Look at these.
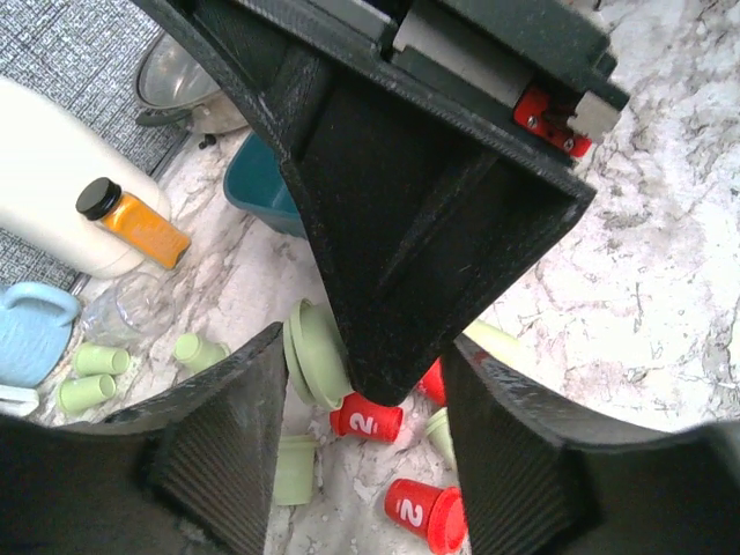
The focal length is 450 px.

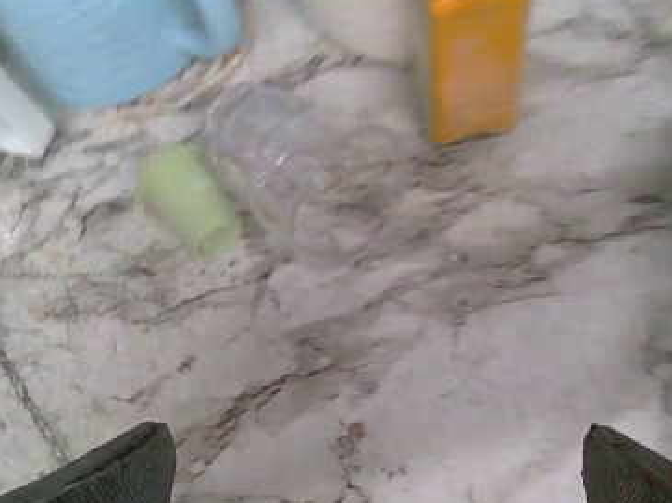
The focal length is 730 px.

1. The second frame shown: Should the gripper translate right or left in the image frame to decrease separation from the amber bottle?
right
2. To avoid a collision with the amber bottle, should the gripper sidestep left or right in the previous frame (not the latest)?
right
